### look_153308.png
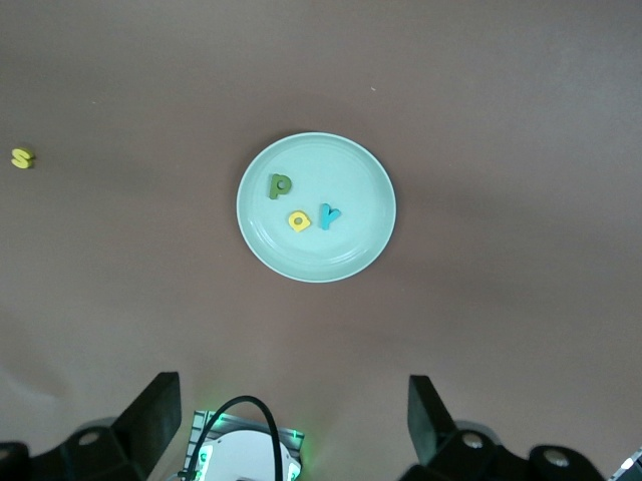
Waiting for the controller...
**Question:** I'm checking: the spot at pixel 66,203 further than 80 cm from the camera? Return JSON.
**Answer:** {"answer": false}

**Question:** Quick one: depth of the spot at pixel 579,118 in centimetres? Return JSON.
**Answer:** {"answer_cm": 45.2}

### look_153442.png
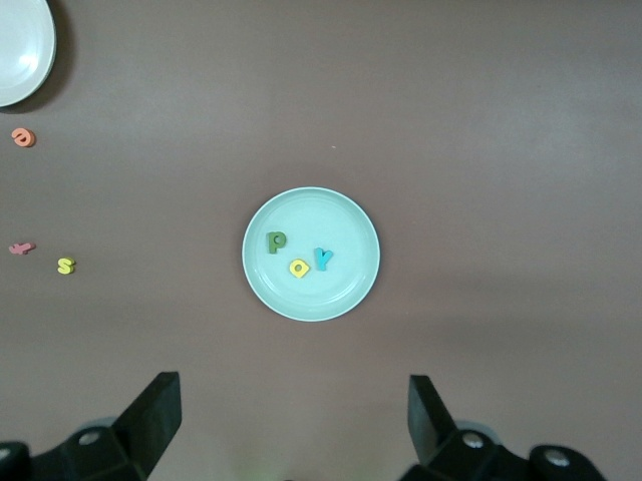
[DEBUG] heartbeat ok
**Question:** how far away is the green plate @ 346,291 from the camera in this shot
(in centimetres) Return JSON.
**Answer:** {"answer_cm": 58.6}

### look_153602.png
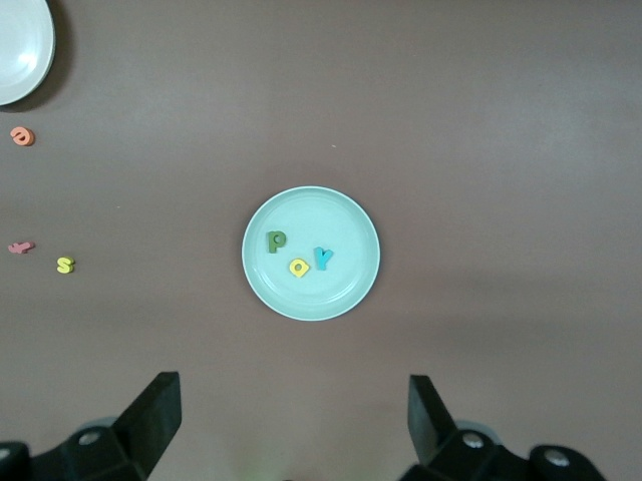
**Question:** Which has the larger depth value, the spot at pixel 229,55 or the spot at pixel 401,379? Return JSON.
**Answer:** {"answer": "spot at pixel 401,379"}

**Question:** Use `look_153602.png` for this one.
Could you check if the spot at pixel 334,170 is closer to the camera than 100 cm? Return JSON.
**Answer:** {"answer": true}

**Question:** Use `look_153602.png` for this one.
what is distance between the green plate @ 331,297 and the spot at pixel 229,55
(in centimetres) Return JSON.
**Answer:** {"answer_cm": 37.5}

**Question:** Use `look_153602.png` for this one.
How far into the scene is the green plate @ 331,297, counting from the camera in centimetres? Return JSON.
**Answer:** {"answer_cm": 59.0}

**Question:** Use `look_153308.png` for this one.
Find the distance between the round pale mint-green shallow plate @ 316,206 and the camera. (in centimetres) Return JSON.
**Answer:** {"answer_cm": 50.2}

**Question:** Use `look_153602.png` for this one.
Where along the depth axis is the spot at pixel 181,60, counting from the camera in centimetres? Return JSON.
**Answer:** {"answer_cm": 53.7}

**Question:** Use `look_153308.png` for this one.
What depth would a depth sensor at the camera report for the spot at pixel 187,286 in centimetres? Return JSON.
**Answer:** {"answer_cm": 56.4}

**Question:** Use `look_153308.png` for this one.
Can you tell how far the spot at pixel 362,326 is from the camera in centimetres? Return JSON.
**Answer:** {"answer_cm": 58.4}

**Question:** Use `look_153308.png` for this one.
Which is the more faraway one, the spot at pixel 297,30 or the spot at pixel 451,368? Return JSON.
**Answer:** {"answer": "spot at pixel 451,368"}

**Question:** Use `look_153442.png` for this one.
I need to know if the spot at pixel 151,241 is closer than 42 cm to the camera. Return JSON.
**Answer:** {"answer": false}

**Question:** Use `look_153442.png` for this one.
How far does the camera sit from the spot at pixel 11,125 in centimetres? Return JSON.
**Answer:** {"answer_cm": 55.8}

